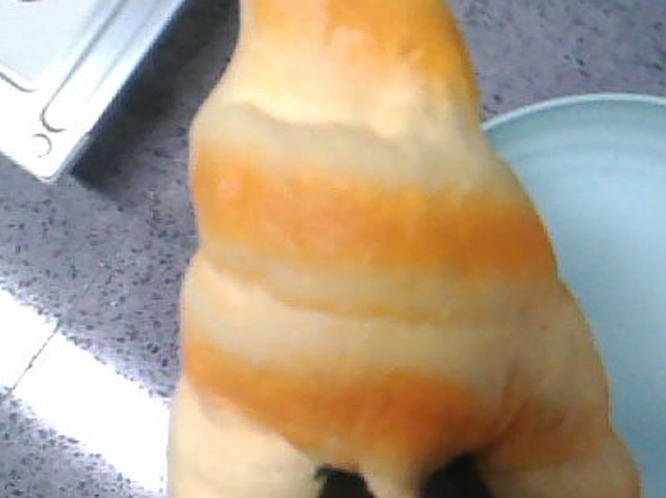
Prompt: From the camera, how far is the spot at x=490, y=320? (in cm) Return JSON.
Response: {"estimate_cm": 10.8}

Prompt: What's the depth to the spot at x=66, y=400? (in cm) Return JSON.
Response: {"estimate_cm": 27.9}

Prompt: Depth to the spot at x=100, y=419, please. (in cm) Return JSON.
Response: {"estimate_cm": 27.8}

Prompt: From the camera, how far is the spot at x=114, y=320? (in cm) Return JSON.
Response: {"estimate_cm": 28.3}

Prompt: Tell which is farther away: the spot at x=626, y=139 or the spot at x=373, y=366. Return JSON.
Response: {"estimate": "spot at x=626, y=139"}

